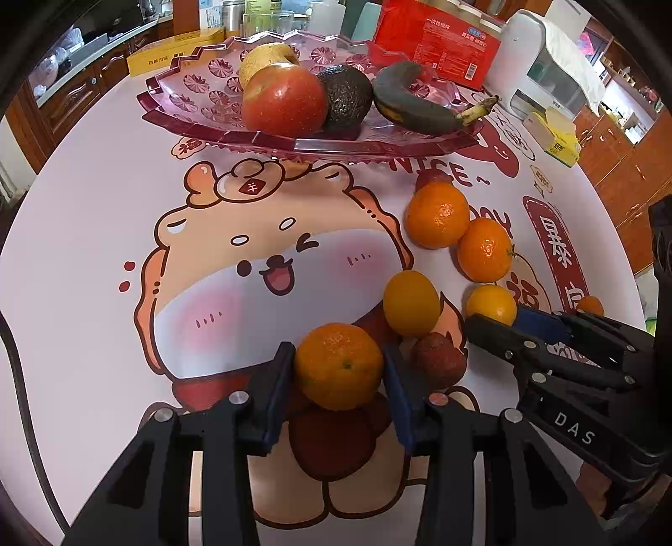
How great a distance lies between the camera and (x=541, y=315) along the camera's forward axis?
0.415 ft

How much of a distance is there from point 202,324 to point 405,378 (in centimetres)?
10.7

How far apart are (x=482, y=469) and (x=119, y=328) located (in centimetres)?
24.7

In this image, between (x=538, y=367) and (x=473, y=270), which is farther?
(x=473, y=270)

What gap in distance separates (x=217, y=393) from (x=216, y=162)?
167 mm

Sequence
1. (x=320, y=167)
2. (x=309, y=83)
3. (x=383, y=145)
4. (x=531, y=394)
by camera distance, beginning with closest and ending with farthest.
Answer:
(x=531, y=394) < (x=383, y=145) < (x=309, y=83) < (x=320, y=167)

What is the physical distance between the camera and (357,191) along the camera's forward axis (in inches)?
7.19

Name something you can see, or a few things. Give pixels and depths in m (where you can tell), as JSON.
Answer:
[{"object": "pink glass fruit tray", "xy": [181, 114]}, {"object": "apple", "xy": [284, 101], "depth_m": 0.136}, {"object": "avocado", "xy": [347, 97], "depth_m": 0.168}, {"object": "table", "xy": [84, 294]}, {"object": "red wrinkly fruit", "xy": [439, 361], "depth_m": 0.116}, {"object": "dark banana", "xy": [414, 105], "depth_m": 0.151}]

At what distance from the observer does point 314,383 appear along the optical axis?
93 mm

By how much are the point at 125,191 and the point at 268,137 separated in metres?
0.15

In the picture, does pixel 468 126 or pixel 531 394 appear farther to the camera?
pixel 468 126

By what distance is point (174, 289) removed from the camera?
0.13 m

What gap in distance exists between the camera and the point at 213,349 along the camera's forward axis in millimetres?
123

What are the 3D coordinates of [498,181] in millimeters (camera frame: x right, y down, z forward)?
(189, -119, 237)

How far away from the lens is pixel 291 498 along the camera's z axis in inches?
3.90

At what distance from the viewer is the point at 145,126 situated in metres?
0.18

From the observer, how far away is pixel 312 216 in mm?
166

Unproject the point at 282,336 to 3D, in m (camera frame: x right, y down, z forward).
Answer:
(-0.027, 0.027, 0.133)
